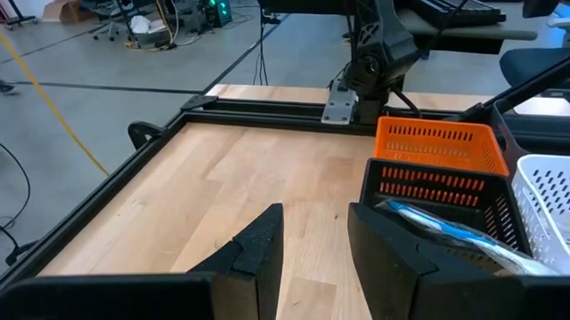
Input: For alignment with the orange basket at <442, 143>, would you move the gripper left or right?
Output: right
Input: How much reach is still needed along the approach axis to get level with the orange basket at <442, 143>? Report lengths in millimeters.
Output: approximately 316 millimeters
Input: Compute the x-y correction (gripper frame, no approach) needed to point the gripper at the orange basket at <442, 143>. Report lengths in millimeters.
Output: 220 millimeters right, 64 millimeters down
